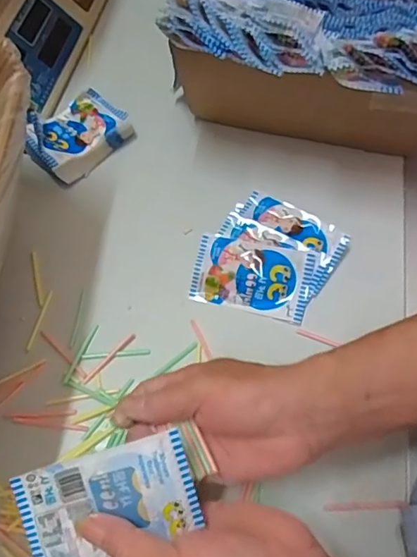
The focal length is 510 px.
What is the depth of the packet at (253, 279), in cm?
45.8
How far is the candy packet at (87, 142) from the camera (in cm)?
55.6
